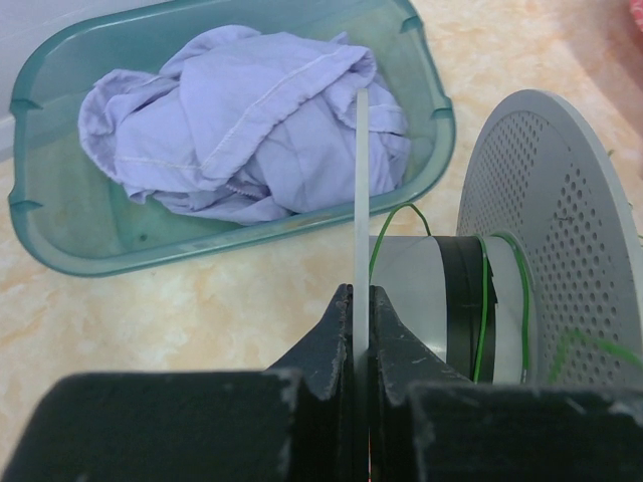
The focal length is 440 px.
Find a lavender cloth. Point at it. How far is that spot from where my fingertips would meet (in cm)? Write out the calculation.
Where the fingertips would meet: at (362, 297), depth ≈ 14.9 cm
Lavender cloth: at (221, 136), depth ≈ 35.8 cm
Forward = object depth − fingertip depth = 35.8 − 14.9 = 20.9 cm
Right of the fingertips ≈ -11.7 cm
Down from the fingertips ≈ -10.6 cm
Total distance = √(forward² + right² + down²) = √(20.9² + (-11.7)² + (-10.6)²) = 26.2 cm
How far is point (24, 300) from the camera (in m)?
0.402
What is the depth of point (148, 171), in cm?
37.7
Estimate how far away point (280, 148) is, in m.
0.369
